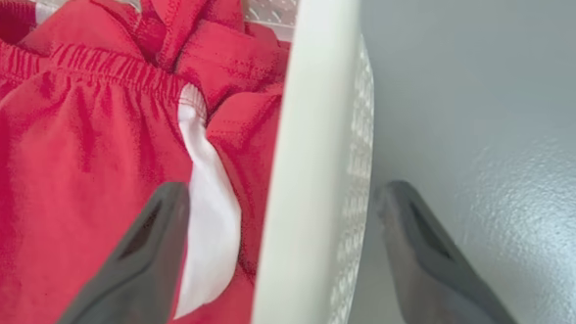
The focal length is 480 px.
<question>In the actual world, the spot at column 83, row 168 is how far from the spot at column 95, row 68?
a: 91 millimetres
b: 402 millimetres
c: 191 millimetres
d: 43 millimetres</question>
<answer>d</answer>
<question>The clothes at pixel column 32, row 217 or the spot at column 557, row 147: which one is farther away from the camera?
a: the clothes at pixel column 32, row 217
b: the spot at column 557, row 147</question>
<answer>b</answer>
<question>Distance of the spot at column 125, row 281 from the lens?
a: 250 millimetres
b: 142 millimetres
c: 45 millimetres
d: 80 millimetres</question>
<answer>d</answer>
<question>Along the viewing direction, how far away is the spot at column 95, row 68?
a: 97 millimetres
b: 190 millimetres
c: 373 millimetres</question>
<answer>b</answer>
<question>How much more distant from the viewpoint is the spot at column 129, row 131 than the spot at column 72, row 322?
a: 109 millimetres
b: 65 millimetres
c: 38 millimetres</question>
<answer>a</answer>
<question>How far is the clothes at pixel column 32, row 217 from the spot at column 129, row 131?
a: 180 millimetres
b: 352 millimetres
c: 47 millimetres
d: 92 millimetres</question>
<answer>c</answer>
